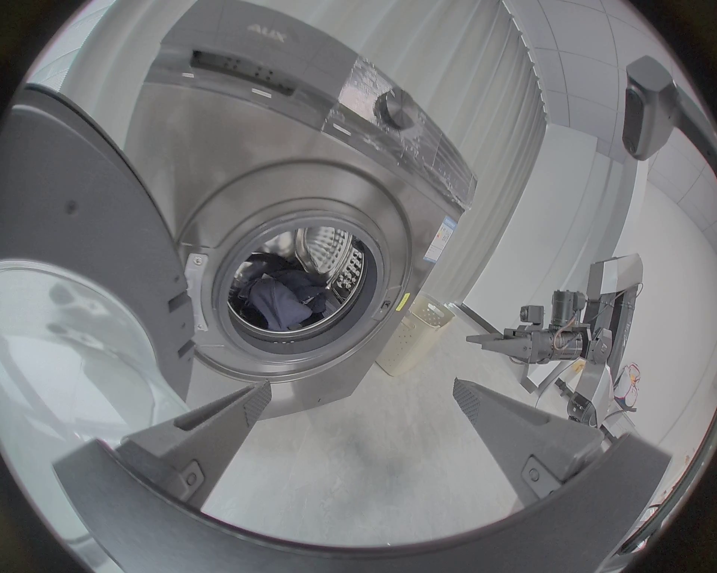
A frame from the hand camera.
* **3D distance between the spot at pixel (293,399) and the spot at pixel (314,257) (centimeters):** 44.0
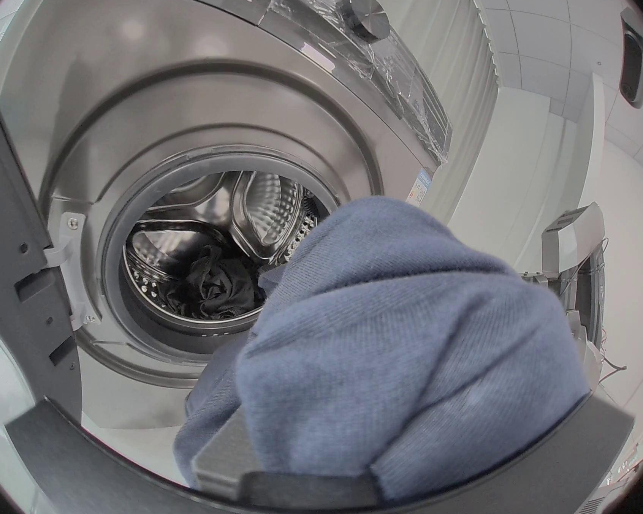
* **3D distance between the spot at pixel (215,92) and the spot at pixel (166,263) (centimeters):** 45.9
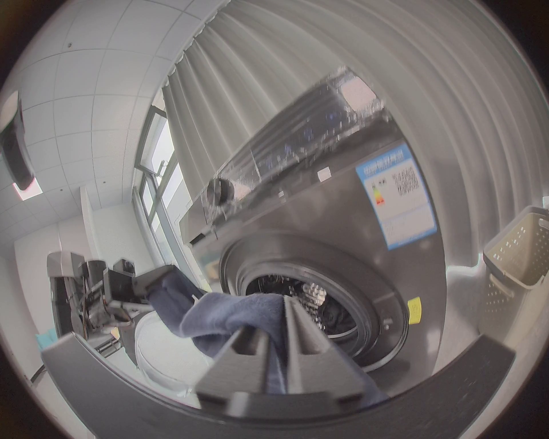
* **3D distance between the spot at pixel (232,164) and the spot at pixel (170,200) (centimeters):** 235.7
